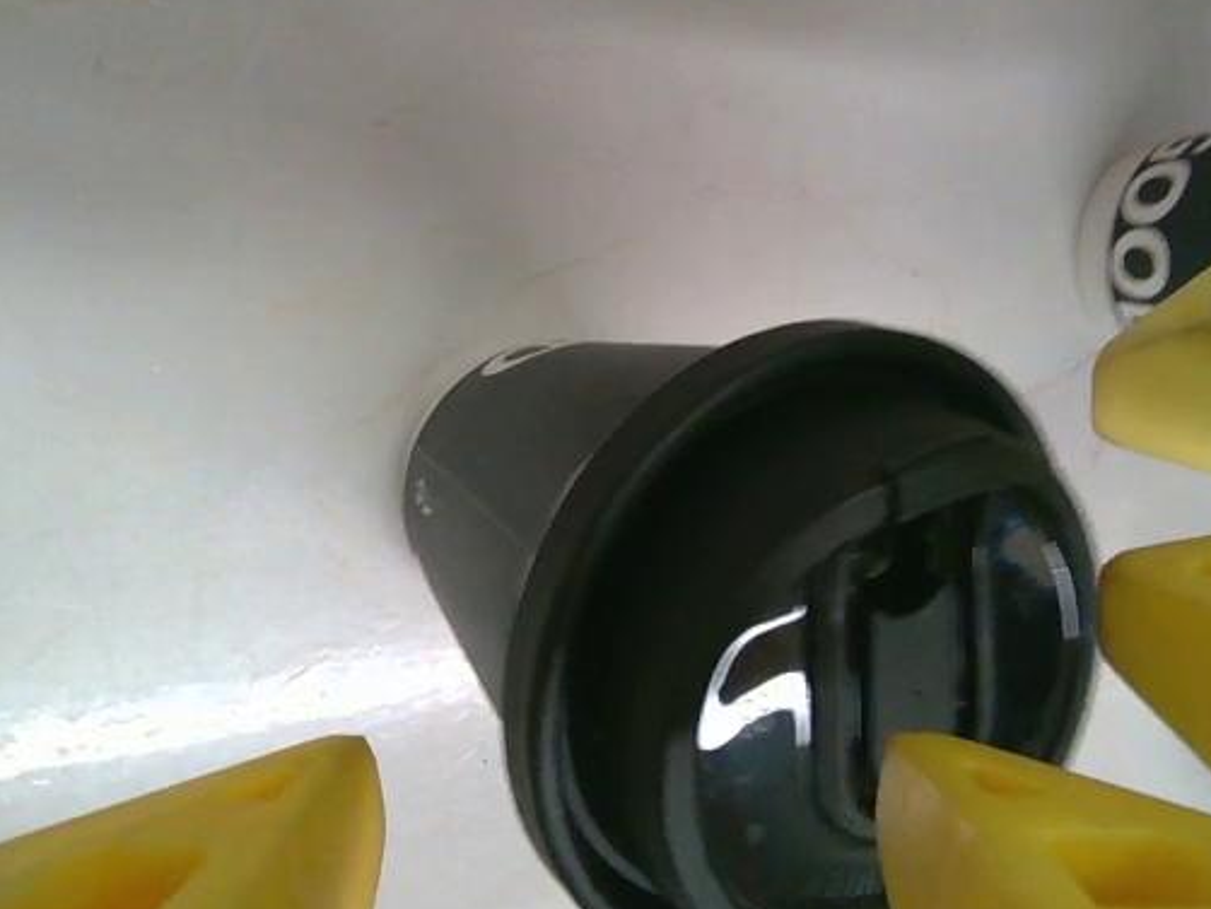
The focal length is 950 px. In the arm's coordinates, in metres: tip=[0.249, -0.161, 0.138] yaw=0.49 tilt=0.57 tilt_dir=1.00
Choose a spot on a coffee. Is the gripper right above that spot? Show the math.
Coffee: pixel (770, 625)
Where the gripper would land: (574, 729)
Gap right in the picture ~ 0.017 m
Gap up in the picture ~ 0.013 m
Picture right, in the arm's axes = (cos(yaw), sin(yaw)) = (cos(0.49), sin(0.49)) = (0.882, 0.471)
Picture up, in the arm's axes = (-sin(yaw), cos(yaw)) = (-0.471, 0.882)
Move = gap right * picture right + gap up * picture up = 0.017 * (0.882, 0.471) + 0.013 * (-0.471, 0.882) = (0.009, 0.019) m
Goal = tip + move = (0.249, -0.161) + (0.009, 0.019) = (0.258, -0.142) m
Distance to move = sqrt(0.009**2 + 0.019**2) = 0.021 m
Lined up (within 0.02 m)? 0.021 >= 0.02, so no
